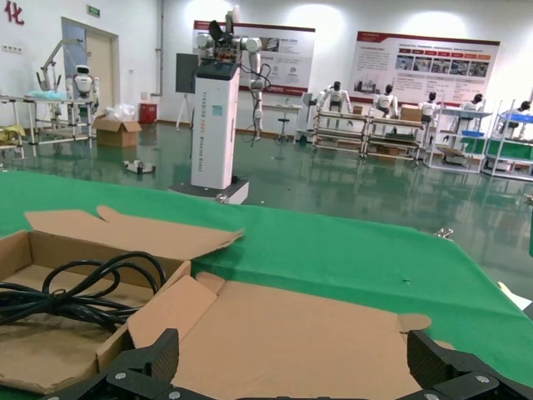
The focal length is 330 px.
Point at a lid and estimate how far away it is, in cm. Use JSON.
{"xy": [165, 239], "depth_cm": 57.4}
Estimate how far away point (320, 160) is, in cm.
543.4
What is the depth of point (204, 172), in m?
2.60
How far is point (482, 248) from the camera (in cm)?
279.3
